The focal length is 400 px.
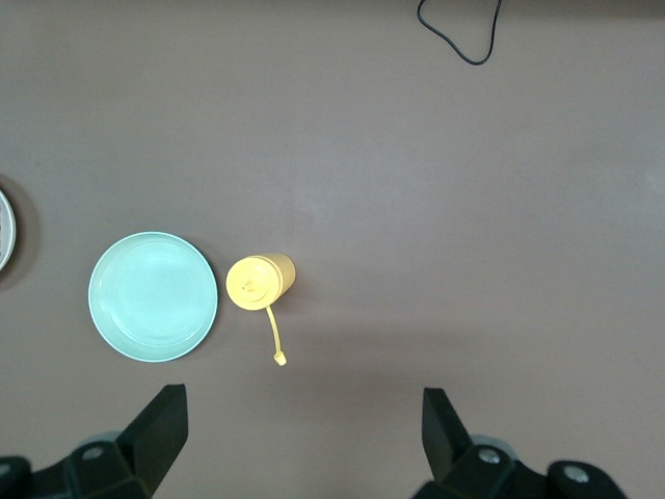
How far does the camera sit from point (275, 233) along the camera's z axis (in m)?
0.625

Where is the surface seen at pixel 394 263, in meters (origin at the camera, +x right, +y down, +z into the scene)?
(0.091, 0.019, 0.623)

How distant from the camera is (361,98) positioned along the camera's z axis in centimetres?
62.0

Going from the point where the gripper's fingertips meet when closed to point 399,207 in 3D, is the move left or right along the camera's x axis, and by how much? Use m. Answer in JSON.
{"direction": "right", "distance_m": 0.110}

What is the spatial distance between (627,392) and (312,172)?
1.965 ft

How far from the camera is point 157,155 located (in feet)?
2.056

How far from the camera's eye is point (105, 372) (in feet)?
2.079

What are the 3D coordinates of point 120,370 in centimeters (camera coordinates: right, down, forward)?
(-34.2, 18.9, 63.3)

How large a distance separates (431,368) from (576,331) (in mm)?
233

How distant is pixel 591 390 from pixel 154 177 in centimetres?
76.1

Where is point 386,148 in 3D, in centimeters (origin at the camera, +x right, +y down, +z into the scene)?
(7.9, -15.9, 62.1)

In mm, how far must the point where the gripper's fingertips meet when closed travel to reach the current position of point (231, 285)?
317

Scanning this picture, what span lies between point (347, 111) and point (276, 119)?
11.0 centimetres

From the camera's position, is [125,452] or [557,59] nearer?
[125,452]

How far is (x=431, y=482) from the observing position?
8.9 centimetres

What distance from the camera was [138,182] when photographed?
0.628 meters

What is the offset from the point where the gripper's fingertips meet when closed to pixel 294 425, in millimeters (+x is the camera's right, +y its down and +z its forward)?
(-53, 215, 467)

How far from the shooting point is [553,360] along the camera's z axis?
622mm

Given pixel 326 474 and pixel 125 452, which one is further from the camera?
pixel 326 474

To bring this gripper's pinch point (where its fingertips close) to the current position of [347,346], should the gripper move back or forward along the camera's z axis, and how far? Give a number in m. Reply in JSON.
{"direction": "forward", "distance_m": 0.462}

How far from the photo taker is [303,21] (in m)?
0.620

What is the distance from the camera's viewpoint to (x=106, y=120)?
2.056 feet

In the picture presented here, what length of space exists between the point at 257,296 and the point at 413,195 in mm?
299

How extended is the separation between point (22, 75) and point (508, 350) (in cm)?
87.6
